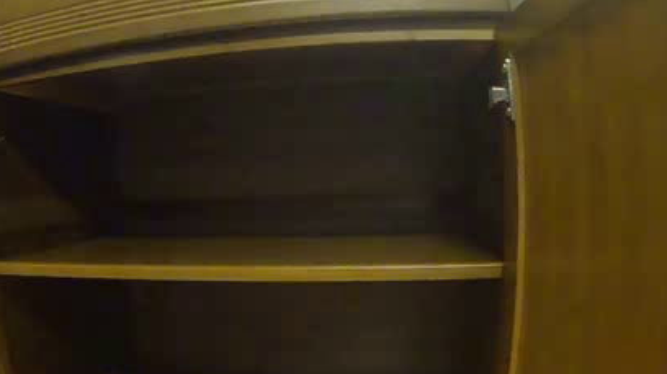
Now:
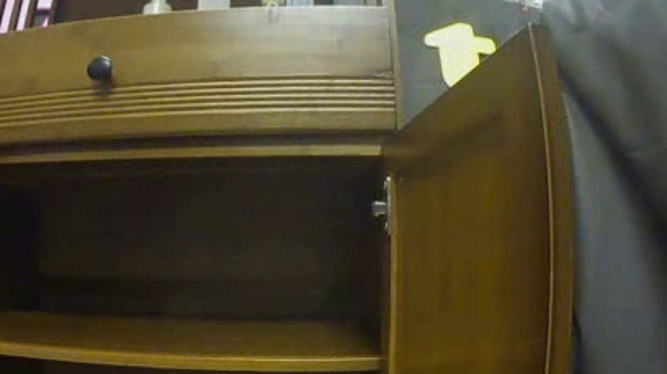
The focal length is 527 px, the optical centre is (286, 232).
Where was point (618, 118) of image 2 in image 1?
out of view
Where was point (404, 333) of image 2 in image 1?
[536, 231]
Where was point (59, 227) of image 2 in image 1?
[143, 152]
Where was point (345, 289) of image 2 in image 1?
[451, 201]
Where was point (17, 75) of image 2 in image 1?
out of view
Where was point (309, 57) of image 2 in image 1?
out of view
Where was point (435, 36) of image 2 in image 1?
out of view
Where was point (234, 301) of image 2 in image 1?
[332, 221]
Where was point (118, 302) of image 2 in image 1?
[209, 227]
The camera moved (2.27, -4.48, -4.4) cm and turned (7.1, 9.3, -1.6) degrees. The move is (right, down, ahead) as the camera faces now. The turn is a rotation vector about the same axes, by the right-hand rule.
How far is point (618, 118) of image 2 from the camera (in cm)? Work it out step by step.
Match in image 1: out of view, so can't triangulate
Depth ≈ 99.5 cm
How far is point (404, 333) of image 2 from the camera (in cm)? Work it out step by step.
Match in image 1: (536, 231)
Lens distortion: too large to triangulate
Depth ≈ 42.6 cm
